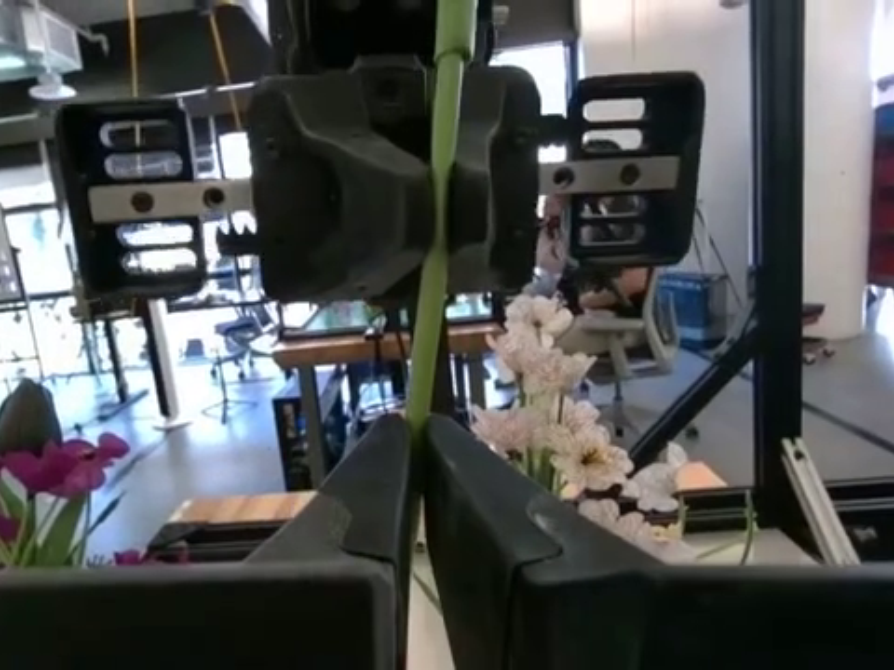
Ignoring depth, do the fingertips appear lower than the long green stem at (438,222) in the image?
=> Yes.
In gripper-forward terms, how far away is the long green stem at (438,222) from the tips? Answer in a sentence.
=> That'd be 0.8 inches.
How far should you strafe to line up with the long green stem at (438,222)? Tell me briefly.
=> Something like 0.2 inches right.
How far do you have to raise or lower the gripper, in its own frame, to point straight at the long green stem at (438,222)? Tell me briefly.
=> Looks like 1.5 inches up.
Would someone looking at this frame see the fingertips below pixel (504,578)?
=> No.
